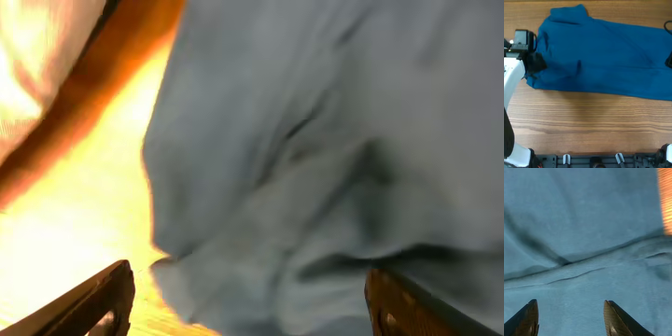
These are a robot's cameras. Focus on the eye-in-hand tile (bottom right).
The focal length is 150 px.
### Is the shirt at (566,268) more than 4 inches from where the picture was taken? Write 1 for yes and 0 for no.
1

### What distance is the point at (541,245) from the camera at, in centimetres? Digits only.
19.4

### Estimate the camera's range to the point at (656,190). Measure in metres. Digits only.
0.170

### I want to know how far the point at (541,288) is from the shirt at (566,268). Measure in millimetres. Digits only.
45

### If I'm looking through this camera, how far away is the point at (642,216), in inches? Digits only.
6.9

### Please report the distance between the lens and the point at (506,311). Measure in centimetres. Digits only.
21.6

